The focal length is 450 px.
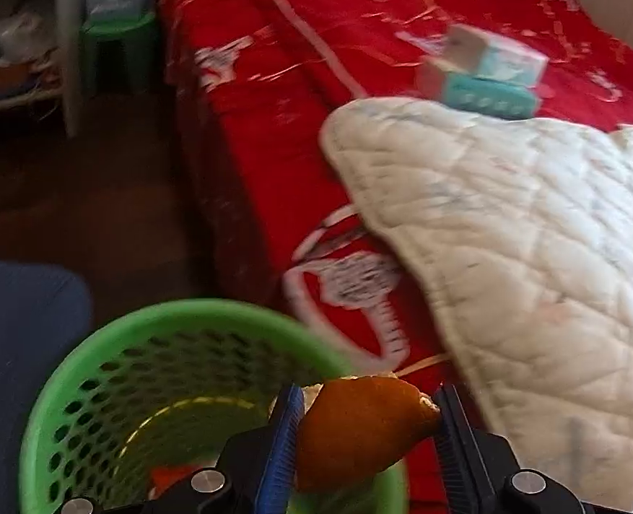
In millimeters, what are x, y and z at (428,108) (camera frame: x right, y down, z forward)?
(122, -168, 471)

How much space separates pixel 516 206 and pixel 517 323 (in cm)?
13.3

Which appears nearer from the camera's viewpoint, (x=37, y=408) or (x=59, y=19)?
(x=37, y=408)

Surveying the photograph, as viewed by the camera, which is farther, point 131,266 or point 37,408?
point 131,266

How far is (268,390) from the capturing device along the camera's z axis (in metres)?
0.39

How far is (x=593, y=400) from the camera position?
22.5cm

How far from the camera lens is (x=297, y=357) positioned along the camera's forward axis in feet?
1.08

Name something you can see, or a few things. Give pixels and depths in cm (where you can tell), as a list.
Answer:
- red bedspread (336, 57): 58.3 cm
- green mesh bin (91, 389)
- green stool (118, 27): 123.6 cm

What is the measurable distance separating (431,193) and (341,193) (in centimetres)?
9.6

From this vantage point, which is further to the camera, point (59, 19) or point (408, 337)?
point (59, 19)

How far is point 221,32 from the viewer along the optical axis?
79.5 centimetres

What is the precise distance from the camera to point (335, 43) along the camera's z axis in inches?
23.98

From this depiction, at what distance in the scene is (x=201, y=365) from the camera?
374 mm

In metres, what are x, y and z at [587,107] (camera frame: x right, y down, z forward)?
(0.506, -0.297, 0.704)

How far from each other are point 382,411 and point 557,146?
508 millimetres

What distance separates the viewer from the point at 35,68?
1066 millimetres

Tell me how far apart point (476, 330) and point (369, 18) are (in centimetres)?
67.5

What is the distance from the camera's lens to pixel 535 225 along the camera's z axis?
340mm
